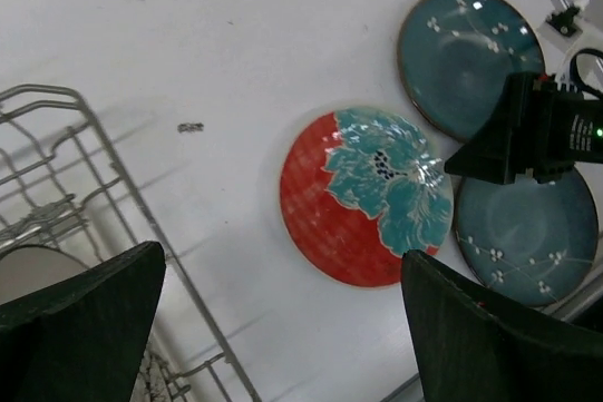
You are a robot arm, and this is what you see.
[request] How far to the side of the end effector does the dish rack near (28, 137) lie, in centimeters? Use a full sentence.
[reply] Lining my fingers up with the dish rack near (28, 137) takes a sideways move of 28.4 cm left.
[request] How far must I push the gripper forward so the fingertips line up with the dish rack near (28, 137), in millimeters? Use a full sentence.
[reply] Counting only the direction the gripper points, the dish rack near (28, 137) is ahead of the jaw tips by 266 mm.
